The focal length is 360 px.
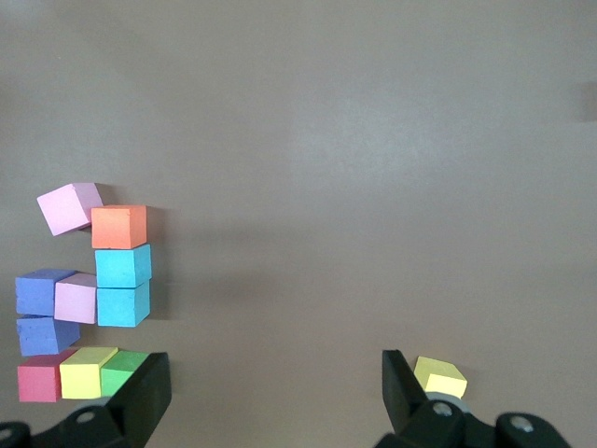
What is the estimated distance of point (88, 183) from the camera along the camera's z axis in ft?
1.95

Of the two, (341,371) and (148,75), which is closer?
(148,75)

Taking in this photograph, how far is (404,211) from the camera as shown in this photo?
0.59m

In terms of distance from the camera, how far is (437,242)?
0.60 metres

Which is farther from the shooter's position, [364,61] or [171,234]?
[171,234]

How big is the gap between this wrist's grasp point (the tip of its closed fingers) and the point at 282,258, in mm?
444

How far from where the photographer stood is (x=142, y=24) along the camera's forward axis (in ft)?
1.84

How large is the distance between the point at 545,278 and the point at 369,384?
13.75 inches

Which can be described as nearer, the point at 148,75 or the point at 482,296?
the point at 148,75

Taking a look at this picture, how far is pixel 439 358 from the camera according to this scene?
2.052 feet

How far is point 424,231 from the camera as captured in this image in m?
0.60

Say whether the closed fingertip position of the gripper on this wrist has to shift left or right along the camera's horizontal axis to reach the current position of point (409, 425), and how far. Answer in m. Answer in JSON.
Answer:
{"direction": "right", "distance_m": 0.042}

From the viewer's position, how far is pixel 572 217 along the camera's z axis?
1.942ft

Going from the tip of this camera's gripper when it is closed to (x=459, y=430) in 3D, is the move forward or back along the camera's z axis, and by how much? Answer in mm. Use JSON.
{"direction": "back", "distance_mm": 67}

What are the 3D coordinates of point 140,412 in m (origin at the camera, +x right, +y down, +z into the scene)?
(-0.054, 0.063, 0.121)

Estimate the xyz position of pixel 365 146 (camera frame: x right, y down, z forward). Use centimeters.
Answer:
(10.4, -12.8, 58.3)

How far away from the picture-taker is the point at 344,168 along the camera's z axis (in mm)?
587

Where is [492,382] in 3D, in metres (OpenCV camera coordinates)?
(0.337, 0.276, 0.630)

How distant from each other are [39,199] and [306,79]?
1.460 ft

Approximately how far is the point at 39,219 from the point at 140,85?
0.28 m

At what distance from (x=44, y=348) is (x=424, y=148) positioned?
68.7 centimetres

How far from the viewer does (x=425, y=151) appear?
1.911 ft

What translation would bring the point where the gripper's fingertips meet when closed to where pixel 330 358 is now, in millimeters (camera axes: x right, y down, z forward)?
(63, 173, 464)

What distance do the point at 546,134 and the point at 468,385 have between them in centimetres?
44.4

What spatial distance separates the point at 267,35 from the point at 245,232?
0.32 meters
